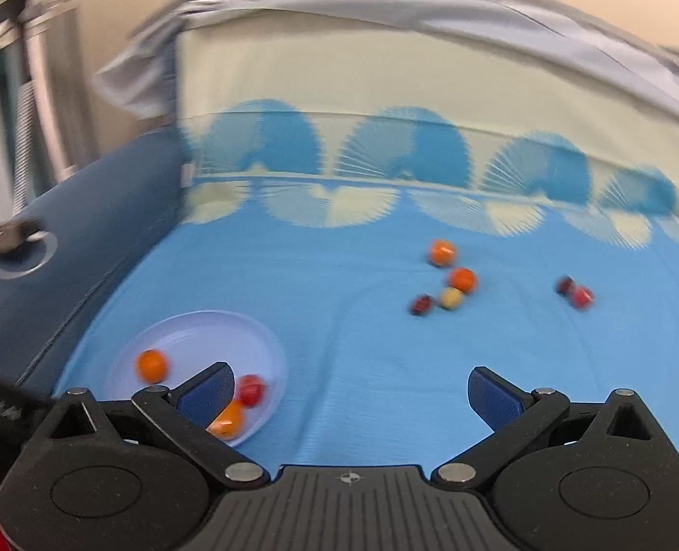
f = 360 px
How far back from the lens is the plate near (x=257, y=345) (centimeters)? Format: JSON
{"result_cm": 38.7}
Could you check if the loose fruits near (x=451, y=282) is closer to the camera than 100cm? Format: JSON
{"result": true}
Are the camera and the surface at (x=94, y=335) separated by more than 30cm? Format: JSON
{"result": true}
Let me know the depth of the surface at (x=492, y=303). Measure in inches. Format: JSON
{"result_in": 17.6}
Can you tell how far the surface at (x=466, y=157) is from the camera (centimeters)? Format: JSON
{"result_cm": 66.8}
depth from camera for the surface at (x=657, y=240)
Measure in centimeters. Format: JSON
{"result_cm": 55.2}
